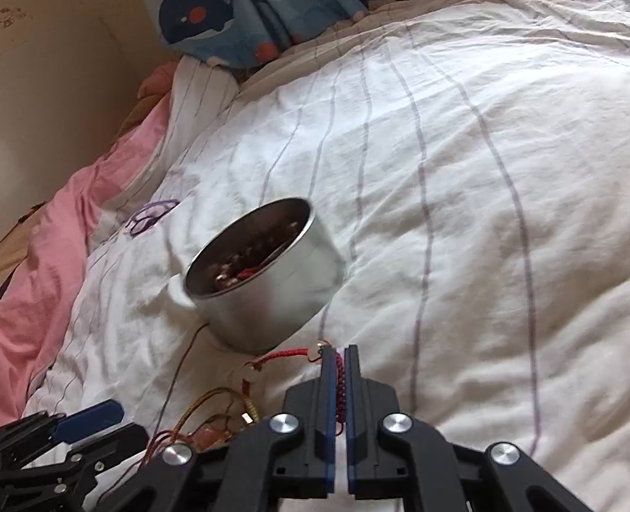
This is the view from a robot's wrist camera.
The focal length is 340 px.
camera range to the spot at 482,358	13.0 cm
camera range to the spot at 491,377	12.4 cm
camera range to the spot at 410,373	13.6 cm
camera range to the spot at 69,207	47.3 cm
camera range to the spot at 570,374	10.2 cm
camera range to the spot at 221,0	74.2 cm
